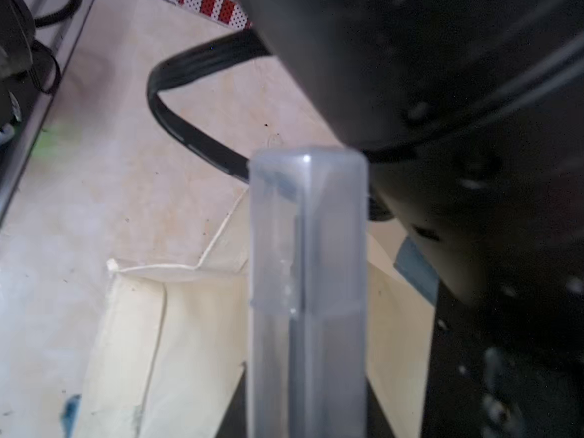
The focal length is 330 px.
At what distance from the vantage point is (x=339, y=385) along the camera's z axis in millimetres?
73

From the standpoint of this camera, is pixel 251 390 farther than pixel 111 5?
No

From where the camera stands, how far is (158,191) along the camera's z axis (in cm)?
36.8

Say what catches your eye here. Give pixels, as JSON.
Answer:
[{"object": "clear plastic case", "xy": [307, 314]}]

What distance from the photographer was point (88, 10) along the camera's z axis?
0.421m

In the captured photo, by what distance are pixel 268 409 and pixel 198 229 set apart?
1.017ft

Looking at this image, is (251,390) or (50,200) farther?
(50,200)

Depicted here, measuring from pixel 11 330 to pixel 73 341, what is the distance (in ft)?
0.146

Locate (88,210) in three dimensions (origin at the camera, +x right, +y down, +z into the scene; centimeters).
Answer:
(-19.9, -0.9, 33.1)

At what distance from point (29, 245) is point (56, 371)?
0.342 ft

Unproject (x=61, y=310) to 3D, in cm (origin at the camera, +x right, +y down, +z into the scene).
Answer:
(-19.5, 7.2, 29.2)

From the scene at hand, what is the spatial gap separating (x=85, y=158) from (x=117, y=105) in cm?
7.8

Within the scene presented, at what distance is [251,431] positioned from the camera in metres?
0.070

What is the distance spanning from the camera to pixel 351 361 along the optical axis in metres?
0.074

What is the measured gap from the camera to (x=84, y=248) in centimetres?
31.7

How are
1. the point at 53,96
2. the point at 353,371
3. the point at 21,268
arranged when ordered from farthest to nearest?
the point at 53,96 → the point at 21,268 → the point at 353,371

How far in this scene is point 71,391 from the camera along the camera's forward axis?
0.275 meters

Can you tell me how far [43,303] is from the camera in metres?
0.289
